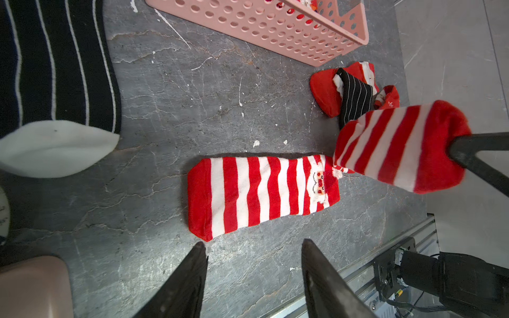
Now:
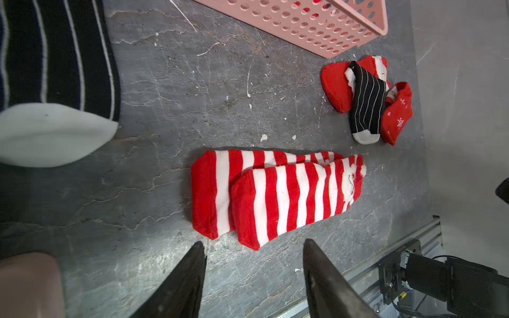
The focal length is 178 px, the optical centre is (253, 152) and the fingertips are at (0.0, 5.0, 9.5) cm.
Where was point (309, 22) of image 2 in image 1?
[294, 35]
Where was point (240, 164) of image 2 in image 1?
[234, 170]
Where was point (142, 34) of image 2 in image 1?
[140, 53]
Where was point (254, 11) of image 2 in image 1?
[243, 28]
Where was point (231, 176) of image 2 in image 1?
[225, 181]
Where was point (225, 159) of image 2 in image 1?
[220, 165]
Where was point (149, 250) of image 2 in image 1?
[149, 251]
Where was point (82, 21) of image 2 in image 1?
[85, 44]
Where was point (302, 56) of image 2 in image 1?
[291, 65]
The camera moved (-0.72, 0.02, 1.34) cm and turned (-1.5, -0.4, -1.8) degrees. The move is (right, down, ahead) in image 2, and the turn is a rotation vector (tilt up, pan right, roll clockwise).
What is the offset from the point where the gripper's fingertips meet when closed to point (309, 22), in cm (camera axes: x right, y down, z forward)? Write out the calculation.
Same point in image 1: (294, 35)
Lens distortion: small
With the camera's turn undone = (294, 35) rotated by (1.5, 0.4, 1.8) degrees = (300, 29)
Disparity in x = 300 - 309 = -9 px, too small to triangulate
Estimated depth ≈ 21.4 cm
Right of the camera ≈ 6.7 cm
Down from the camera ≈ -14.6 cm
Offset = (right, down, depth) - fingertips = (6.7, -14.6, 21.4) - (0.0, 5.0, 9.5) = (6.7, -19.6, 11.9) cm
Is that point where the fingertips would close? no
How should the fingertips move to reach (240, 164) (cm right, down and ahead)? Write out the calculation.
Same point in image 1: (234, 170)
Lens distortion: small
With the camera's turn undone = (234, 170) rotated by (1.5, 0.4, 1.8) degrees = (235, 165)
Disparity in x = 235 - 240 = -5 px, too small to triangulate
Estimated depth ≈ 18.7 cm
Right of the camera = (x - centre x) * depth / focal length = (240 - 253) * 18.7 / 178 = -1.4 cm
Down from the camera = (y - centre y) * depth / focal length = (164 - 152) * 18.7 / 178 = 1.3 cm
Offset = (right, down, depth) - fingertips = (-1.4, 1.3, 18.7) - (0.0, 5.0, 9.5) = (-1.4, -3.7, 9.2) cm
Is that point where the fingertips would close? no
